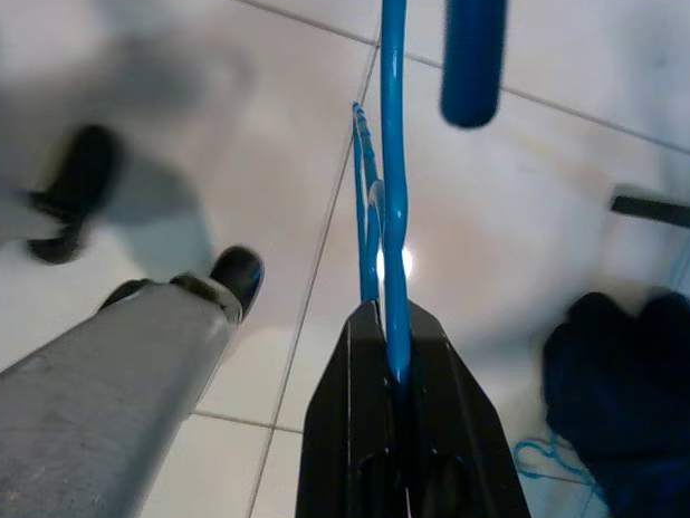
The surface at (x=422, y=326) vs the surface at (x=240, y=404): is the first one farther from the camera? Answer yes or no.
No
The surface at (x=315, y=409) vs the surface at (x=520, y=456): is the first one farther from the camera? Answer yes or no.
No
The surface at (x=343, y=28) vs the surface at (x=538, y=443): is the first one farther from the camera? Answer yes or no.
No
